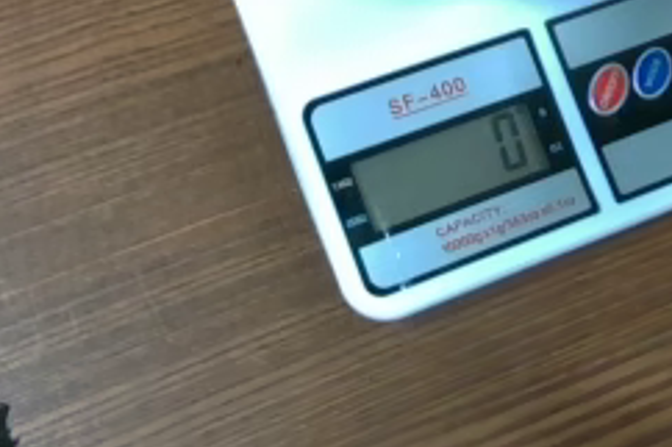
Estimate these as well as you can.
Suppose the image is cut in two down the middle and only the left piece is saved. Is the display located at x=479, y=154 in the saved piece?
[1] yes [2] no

[2] no

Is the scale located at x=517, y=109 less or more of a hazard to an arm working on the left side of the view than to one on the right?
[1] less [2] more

[1] less

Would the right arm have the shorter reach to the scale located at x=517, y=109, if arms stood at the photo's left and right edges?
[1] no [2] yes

[2] yes

